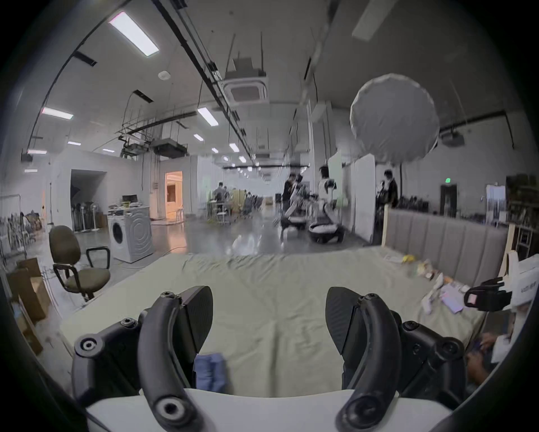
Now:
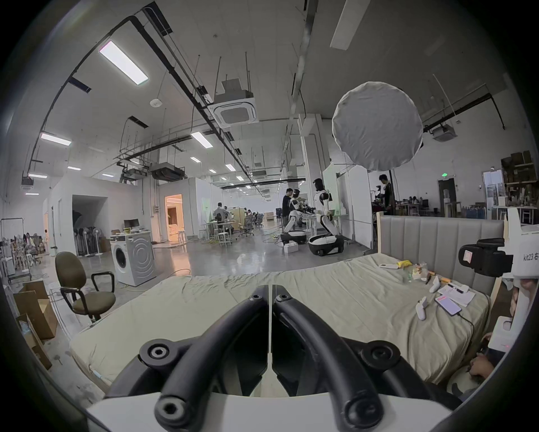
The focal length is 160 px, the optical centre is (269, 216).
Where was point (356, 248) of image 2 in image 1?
[355, 240]
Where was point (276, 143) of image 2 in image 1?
[283, 127]
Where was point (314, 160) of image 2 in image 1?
[320, 148]
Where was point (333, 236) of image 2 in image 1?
[334, 225]
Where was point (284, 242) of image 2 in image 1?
[283, 227]
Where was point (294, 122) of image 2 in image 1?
[303, 107]
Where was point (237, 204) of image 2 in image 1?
[237, 186]
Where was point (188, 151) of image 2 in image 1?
[192, 128]
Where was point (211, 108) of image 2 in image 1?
[221, 85]
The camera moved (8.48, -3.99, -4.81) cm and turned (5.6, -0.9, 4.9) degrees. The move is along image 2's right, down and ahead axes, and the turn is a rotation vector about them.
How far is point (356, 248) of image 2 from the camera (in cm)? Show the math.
In image 1: (355, 240)
Lens distortion: too large to triangulate
Estimated depth ≈ 308.1 cm
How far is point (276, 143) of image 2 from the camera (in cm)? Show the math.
In image 1: (283, 127)
Lens distortion: too large to triangulate
Estimated depth ≈ 784.7 cm
